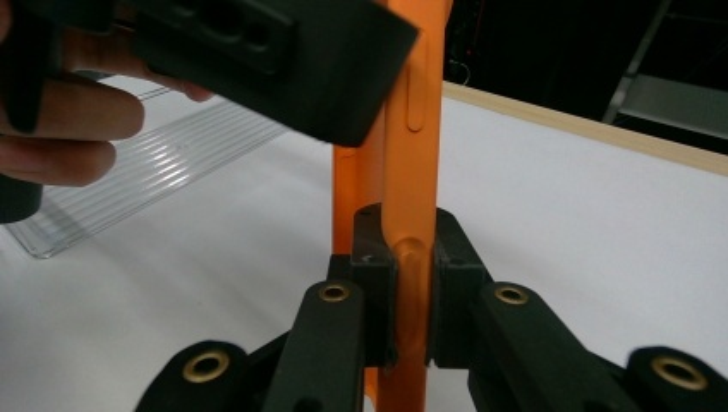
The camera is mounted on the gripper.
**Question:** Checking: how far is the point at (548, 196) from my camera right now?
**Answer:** 28.0 centimetres.

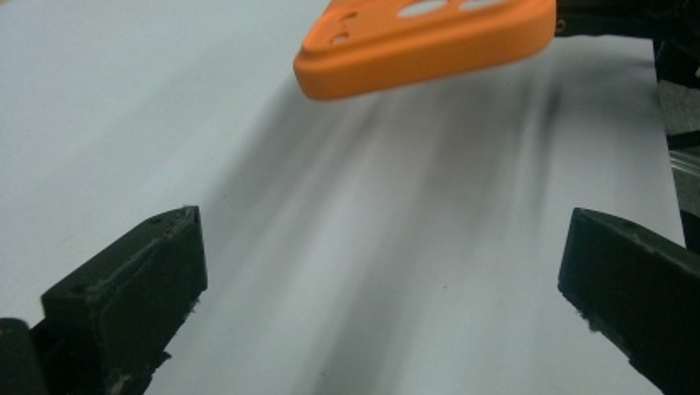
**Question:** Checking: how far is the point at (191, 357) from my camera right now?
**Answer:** 15.4 centimetres.

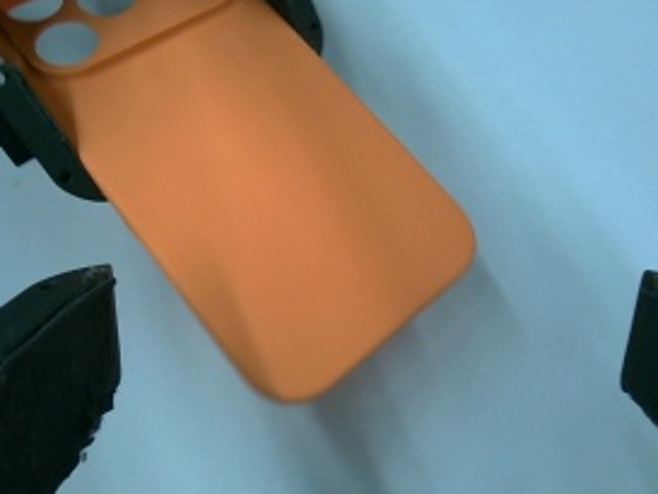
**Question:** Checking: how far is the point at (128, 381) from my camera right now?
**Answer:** 17.1 centimetres.

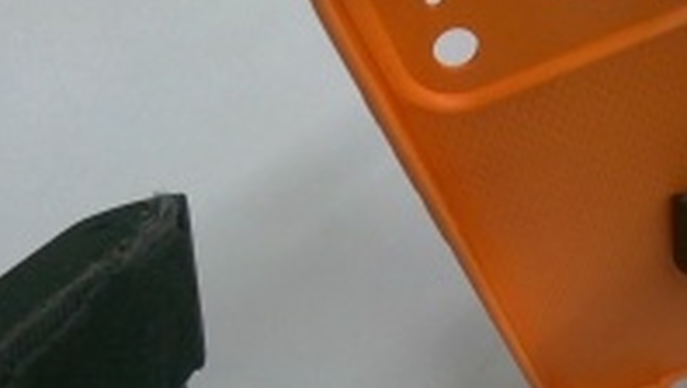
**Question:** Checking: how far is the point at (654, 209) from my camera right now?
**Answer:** 14.8 centimetres.

